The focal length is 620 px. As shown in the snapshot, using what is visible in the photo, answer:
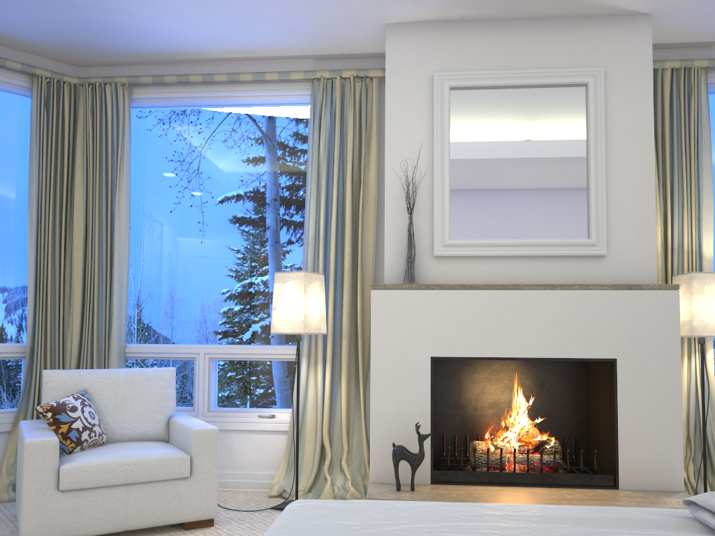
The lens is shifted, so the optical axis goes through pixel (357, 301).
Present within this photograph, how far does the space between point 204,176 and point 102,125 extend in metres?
0.65

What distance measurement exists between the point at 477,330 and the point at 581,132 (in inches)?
44.4

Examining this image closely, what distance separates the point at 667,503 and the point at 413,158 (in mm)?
1971

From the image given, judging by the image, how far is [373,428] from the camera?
2995mm

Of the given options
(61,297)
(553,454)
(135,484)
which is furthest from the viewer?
(61,297)

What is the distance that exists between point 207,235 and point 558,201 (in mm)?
2007

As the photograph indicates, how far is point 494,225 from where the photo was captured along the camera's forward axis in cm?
309

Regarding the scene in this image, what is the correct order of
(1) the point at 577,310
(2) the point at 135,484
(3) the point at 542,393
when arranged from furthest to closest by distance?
1. (3) the point at 542,393
2. (1) the point at 577,310
3. (2) the point at 135,484

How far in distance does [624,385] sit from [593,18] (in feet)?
6.03

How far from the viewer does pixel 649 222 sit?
304cm

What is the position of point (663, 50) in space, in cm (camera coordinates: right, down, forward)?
(172, -140, 346)

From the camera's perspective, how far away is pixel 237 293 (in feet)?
12.0

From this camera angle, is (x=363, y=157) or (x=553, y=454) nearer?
(x=553, y=454)

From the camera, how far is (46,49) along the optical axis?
3528mm

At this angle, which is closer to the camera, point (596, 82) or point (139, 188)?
point (596, 82)

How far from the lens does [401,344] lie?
9.87 feet

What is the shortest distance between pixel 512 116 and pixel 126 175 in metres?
2.22

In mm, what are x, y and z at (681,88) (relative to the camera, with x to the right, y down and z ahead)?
(1768, -1161, 3371)

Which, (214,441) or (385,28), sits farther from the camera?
(385,28)

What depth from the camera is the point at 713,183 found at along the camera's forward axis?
3.47m

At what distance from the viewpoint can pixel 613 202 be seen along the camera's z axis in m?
3.06

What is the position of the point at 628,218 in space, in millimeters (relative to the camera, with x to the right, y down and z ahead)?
(1338, -407, 3049)

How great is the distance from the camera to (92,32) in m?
3.33
